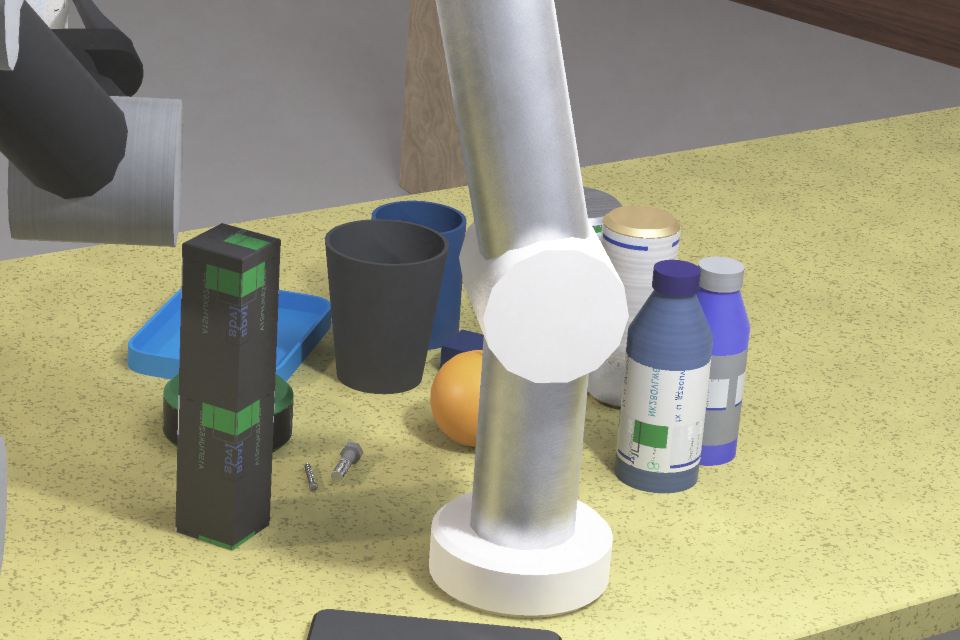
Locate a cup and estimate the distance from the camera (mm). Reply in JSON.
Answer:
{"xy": [383, 301], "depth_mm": 1824}

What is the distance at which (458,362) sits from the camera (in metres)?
1.776

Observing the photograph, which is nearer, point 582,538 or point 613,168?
point 582,538

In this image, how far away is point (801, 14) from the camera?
508.9cm

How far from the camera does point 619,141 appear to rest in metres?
4.398

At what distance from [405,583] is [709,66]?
327.1cm

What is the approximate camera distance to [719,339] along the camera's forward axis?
175.5 centimetres

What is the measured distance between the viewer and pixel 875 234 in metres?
2.208

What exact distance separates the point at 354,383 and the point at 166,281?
227 millimetres

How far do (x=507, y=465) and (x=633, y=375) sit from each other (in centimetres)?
18.3

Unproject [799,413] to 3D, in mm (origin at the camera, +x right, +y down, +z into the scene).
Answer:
(222, 65, 1878)

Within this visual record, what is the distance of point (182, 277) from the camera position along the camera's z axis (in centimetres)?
159.0

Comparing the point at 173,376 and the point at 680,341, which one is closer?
the point at 680,341

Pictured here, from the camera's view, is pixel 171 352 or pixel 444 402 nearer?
pixel 444 402

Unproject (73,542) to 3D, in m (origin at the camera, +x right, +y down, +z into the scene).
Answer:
(-0.246, 0.135, 1.637)

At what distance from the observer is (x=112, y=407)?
1814mm

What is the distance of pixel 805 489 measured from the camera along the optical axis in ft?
5.804

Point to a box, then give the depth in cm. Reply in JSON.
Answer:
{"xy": [227, 384], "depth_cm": 160.0}

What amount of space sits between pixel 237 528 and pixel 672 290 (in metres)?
0.313
